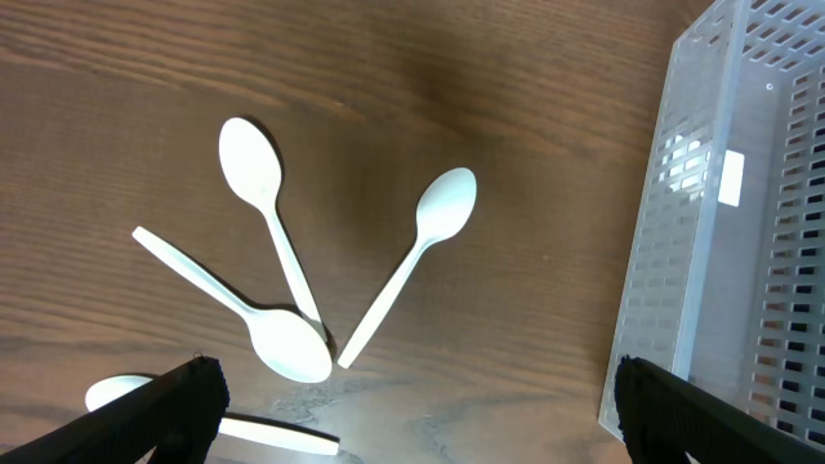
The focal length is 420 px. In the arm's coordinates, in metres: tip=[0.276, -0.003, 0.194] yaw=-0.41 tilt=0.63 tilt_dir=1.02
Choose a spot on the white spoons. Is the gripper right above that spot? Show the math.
White spoons: at (252, 163)
Where the gripper would land: (383, 326)
Gap right in the picture ≈ -0.096 m
Gap up in the picture ≈ 0.113 m
Picture right, in the arm's axes = (cos(yaw), sin(yaw)) = (cos(-0.41), sin(-0.41)) = (0.917, -0.399)
Picture up, in the arm's axes = (-sin(yaw), cos(yaw)) = (0.399, 0.917)
Move = gap right × picture right + gap up × picture up = -0.096 × (0.917, -0.399) + 0.113 × (0.399, 0.917) = (-0.043, 0.142) m
Goal = tip + move = (0.276, -0.003) + (-0.043, 0.142) = (0.233, 0.139) m
Length of the move = √((-0.043)² + 0.142²) = 0.148 m
Lined up (within 0.02 m)? 0.148 ≥ 0.02, so no
